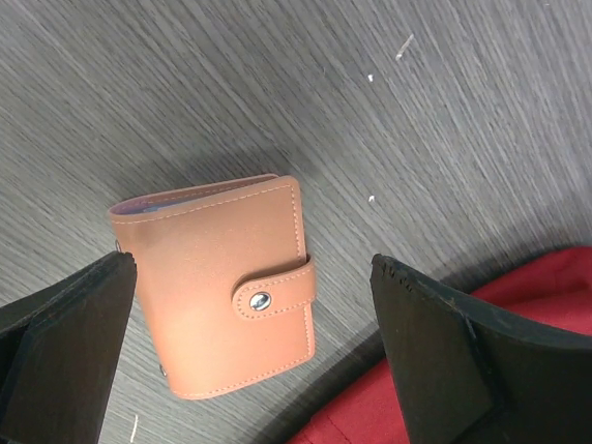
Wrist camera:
Does shifting the gripper leftward increase its distance from the red fabric near (x=360, y=426)? Answer in JSON.
Answer: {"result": true}
right or left: where does the wallet have to go to get to the red fabric near (x=360, y=426)? Answer in JSON.
Answer: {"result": "right"}
As seen in the frame, should the wallet be carried up or down to reach the red fabric near (x=360, y=426)? Answer in JSON.
Answer: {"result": "down"}
